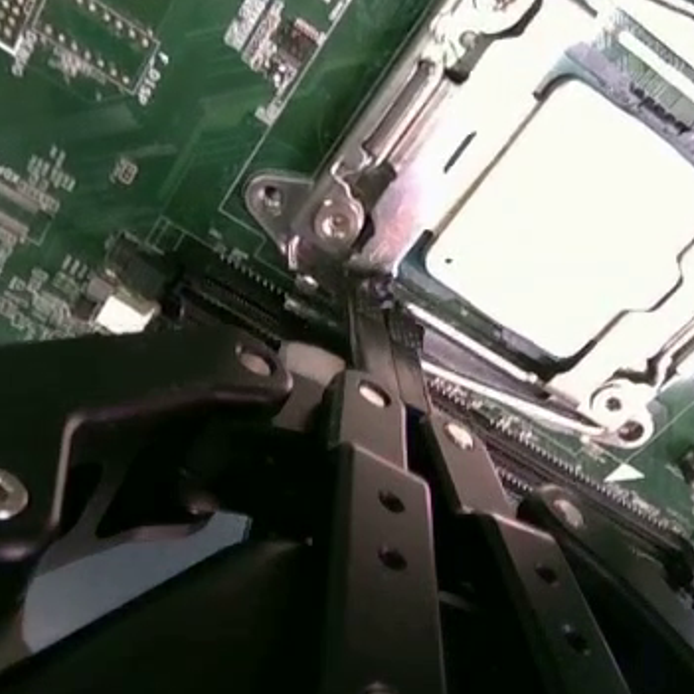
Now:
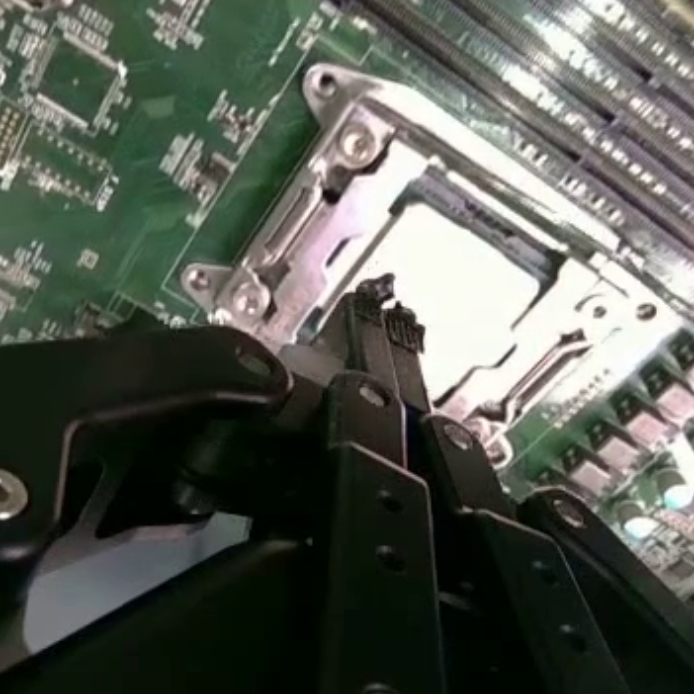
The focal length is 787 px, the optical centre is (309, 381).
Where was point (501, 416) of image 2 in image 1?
[648, 377]
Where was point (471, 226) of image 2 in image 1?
[639, 116]
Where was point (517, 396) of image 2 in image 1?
[672, 350]
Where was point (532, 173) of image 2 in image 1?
out of view
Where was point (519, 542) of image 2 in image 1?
on the gripper
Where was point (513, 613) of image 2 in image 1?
on the gripper
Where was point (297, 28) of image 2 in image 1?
out of view
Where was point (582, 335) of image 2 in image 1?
out of view
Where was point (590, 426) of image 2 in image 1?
out of view
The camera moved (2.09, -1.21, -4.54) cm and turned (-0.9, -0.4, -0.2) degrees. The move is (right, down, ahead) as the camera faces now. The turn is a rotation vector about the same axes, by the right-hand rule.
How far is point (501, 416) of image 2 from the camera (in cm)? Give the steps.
In image 1: (648, 377)
Lens distortion: small
Corrected for the turn = (648, 377) rotated by (0.9, 0.4, 0.2) degrees = (655, 366)
Shift in x = 655 − 501 = 154 px
Pixels from centre = 655 − 309 = 346 px
Depth = (focal length × move right − pixels from centre × move ahead) ÷ shift = (787 × 2.09 − 346 × (-4.54)) ÷ 154 = (1644.83 − (-1570.84)) ÷ 154 = 3215.67 ÷ 154 = 20.9 cm
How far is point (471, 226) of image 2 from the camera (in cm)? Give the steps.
In image 1: (639, 116)
Lens distortion: small
Corrected for the turn = (639, 116) rotated by (0.9, 0.4, 0.2) degrees = (648, 103)
Shift in x = 648 − 471 = 177 px
Pixels from centre = 648 − 309 = 339 px
Depth = (focal length × move right − pixels from centre × move ahead) ÷ shift = (787 × 2.09 − 339 × (-4.54)) ÷ 177 = (1644.83 − (-1539.06)) ÷ 177 = 3183.89 ÷ 177 = 18.0 cm
